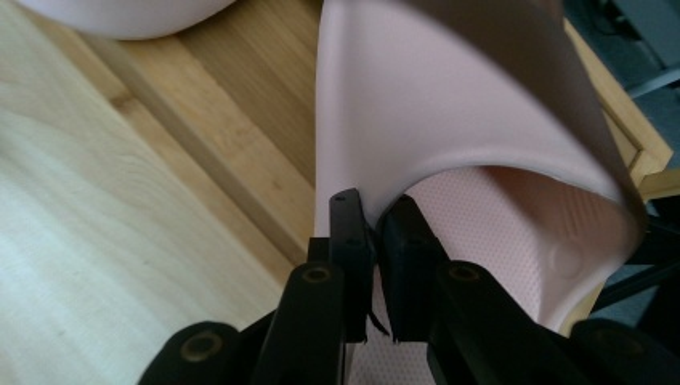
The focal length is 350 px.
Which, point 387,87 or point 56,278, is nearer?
point 387,87

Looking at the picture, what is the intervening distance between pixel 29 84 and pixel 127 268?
0.175m

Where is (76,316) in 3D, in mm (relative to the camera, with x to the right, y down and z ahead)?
(-205, 97, 270)

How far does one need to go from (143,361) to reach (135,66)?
0.245 metres

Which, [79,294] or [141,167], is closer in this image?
[79,294]

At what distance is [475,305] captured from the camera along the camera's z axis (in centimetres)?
6.1

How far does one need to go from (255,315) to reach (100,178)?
17.7 centimetres

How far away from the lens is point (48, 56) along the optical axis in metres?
0.298

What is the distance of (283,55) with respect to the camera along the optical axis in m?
0.165

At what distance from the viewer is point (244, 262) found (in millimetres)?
316

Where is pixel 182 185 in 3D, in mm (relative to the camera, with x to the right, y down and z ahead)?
(-141, -6, 312)

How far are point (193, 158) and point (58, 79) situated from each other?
0.129m

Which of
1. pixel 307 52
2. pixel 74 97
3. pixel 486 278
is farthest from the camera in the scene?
pixel 74 97

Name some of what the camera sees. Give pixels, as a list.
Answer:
- slipper (448, 103)

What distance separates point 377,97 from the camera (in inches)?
5.69

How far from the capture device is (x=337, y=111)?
14.6 cm

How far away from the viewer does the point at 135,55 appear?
0.137 metres

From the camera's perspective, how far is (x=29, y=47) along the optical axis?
295 millimetres
